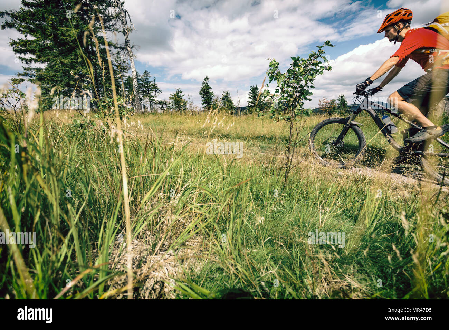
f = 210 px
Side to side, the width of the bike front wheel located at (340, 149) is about 0.70 meters.
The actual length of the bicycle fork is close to 0.47 meters.
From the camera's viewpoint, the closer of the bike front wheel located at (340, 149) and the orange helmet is the orange helmet.
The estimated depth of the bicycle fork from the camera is 2.50 meters.
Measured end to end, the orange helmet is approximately 0.40 meters.
